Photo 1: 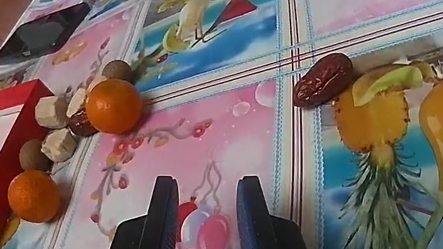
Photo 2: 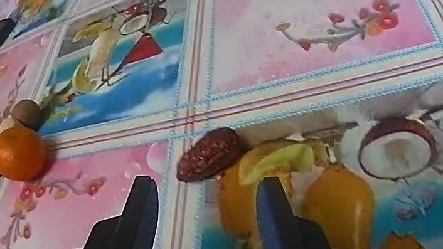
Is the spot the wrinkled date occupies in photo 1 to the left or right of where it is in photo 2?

right

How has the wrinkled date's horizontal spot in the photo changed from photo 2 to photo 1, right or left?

right

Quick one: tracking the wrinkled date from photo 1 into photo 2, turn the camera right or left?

left

